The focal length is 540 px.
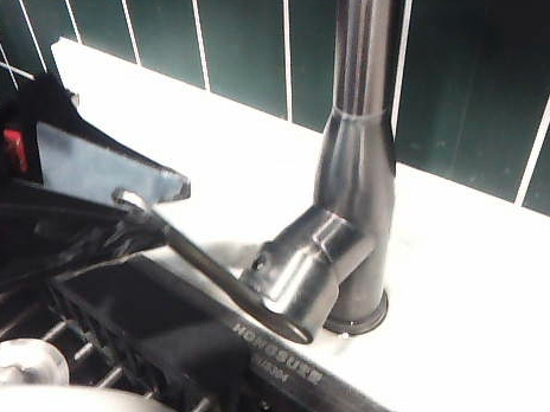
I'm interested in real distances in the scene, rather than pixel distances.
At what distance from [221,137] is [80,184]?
0.616 ft

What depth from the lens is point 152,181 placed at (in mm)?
231

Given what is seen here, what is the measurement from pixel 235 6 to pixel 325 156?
0.461 ft

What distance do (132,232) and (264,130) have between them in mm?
182

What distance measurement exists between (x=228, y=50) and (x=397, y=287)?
191 mm

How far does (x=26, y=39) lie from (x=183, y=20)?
0.727 feet

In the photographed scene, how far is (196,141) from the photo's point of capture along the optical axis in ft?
1.41

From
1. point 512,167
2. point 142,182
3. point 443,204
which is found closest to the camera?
point 142,182

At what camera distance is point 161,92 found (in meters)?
0.43

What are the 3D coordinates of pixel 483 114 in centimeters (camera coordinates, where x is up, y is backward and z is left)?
(4.8, -28.4, -10.9)

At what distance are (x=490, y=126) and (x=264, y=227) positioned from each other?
0.548ft

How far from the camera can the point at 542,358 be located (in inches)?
11.86

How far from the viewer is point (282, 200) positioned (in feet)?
1.31

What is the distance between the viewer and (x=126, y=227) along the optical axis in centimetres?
21.5

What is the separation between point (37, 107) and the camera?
22.9cm

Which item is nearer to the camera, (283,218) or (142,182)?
(142,182)

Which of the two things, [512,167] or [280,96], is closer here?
[512,167]

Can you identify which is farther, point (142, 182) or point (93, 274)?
point (93, 274)

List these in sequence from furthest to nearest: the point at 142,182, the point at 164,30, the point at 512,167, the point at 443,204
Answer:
the point at 164,30 > the point at 443,204 > the point at 512,167 > the point at 142,182

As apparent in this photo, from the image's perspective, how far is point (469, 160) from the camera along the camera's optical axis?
1.002ft

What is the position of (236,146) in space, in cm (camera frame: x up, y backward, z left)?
(4.5, -40.3, 2.9)

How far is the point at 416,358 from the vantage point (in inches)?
12.02

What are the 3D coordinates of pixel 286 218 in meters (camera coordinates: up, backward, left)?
(-0.009, -0.392, -0.008)
